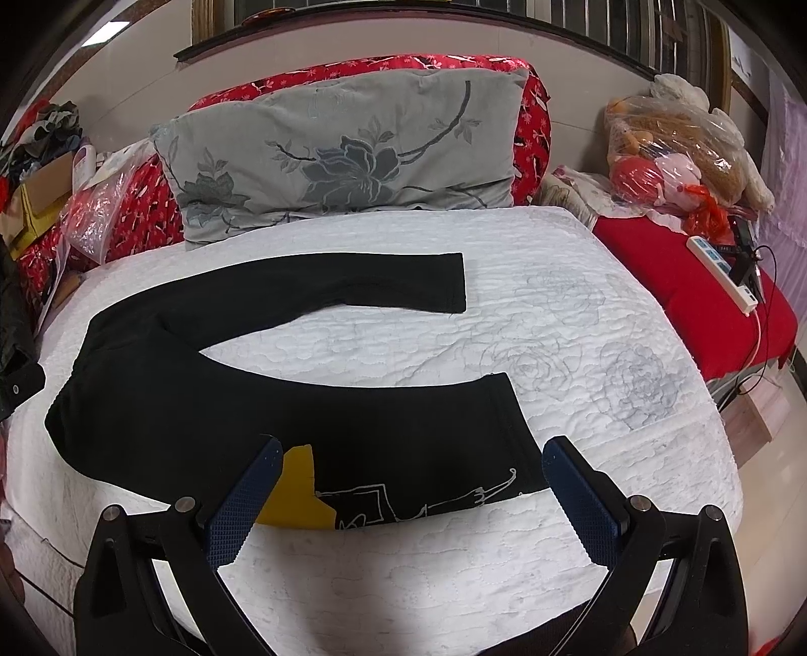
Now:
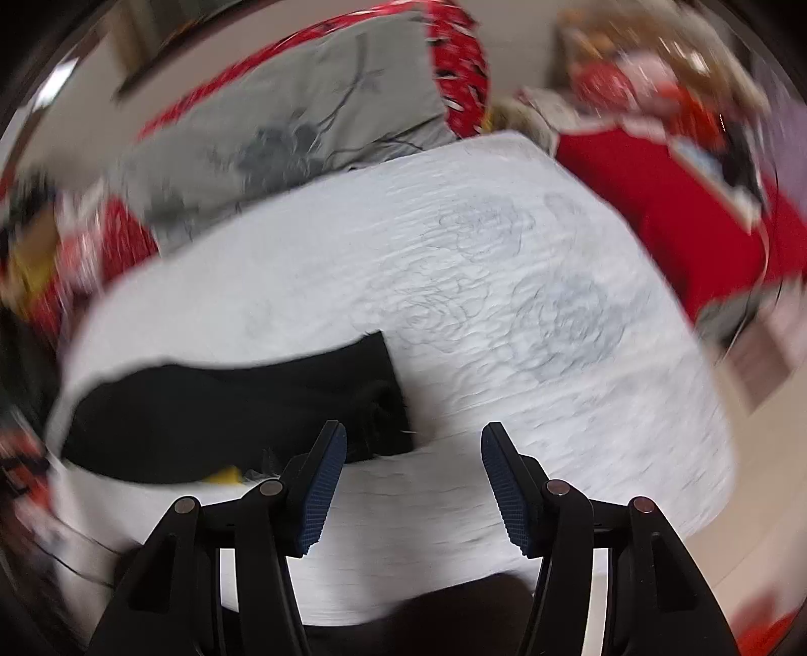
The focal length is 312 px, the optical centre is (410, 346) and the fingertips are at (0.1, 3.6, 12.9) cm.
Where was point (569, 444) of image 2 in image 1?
[653, 479]
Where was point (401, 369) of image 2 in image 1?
[522, 412]
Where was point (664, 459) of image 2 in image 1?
[706, 490]
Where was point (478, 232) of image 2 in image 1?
[563, 298]
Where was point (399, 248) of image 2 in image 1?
[495, 298]
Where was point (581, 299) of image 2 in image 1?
[647, 367]
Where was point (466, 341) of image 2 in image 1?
[572, 393]
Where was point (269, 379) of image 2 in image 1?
[387, 404]
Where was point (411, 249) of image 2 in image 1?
[508, 301]
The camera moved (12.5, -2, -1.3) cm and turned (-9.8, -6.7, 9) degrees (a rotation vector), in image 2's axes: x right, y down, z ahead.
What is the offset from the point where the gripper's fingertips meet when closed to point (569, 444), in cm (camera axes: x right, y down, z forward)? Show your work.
Same point in image 1: (653, 479)
Lens distortion: too large to triangulate
Estimated depth ≈ 17.8 cm
Right of the camera ≈ 10.4 cm
Down from the camera ≈ 6.4 cm
From the fingertips = (right, down, depth) - fingertips = (10.4, 6.4, 17.8) - (0.1, 3.6, 12.9) = (10.3, 2.8, 4.9) cm
Is that point where the fingertips would close? no
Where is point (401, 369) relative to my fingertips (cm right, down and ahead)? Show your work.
Same point in image 1: (522, 412)
Lens distortion: small
With the camera's turn undone = (522, 412) rotated by (9.8, 6.7, -9) degrees = (568, 338)
Shift in x = 568 - 401 = 167 px
Pixels from centre = 568 - 410 = 158 px
Depth = (focal length · move right - pixels from centre · move ahead) / shift = (312 · 12.5 - 158 · (-1.3)) / 167 = (3900 - (-205.4)) / 167 = 4105.4 / 167 = 24.6 cm
Right of the camera = (x - centre x) · depth / focal length = (401 - 410) · 24.6 / 312 = -0.7 cm
Down from the camera = (y - centre y) · depth / focal length = (369 - 346) · 24.6 / 312 = 1.8 cm
From the fingertips = (right, down, depth) - fingertips = (-0.7, 1.8, 24.6) - (0.1, 3.6, 12.9) = (-0.8, -1.8, 11.7) cm
Is that point where the fingertips would close? no
